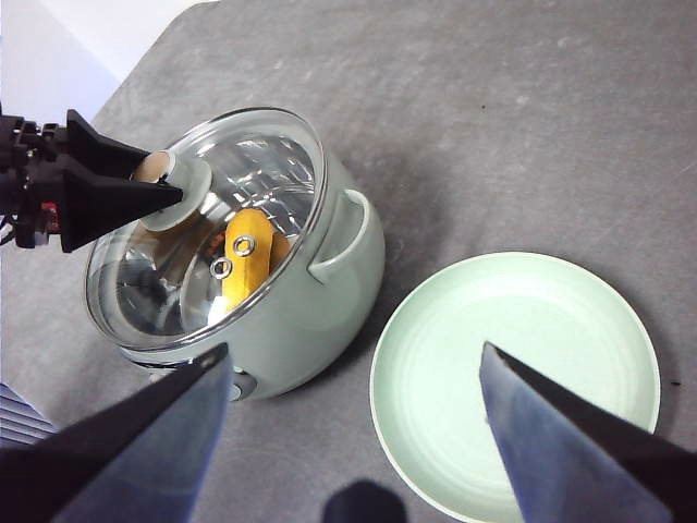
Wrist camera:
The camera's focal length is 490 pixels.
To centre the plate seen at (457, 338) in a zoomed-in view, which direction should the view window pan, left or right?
right

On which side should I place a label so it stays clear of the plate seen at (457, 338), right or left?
left

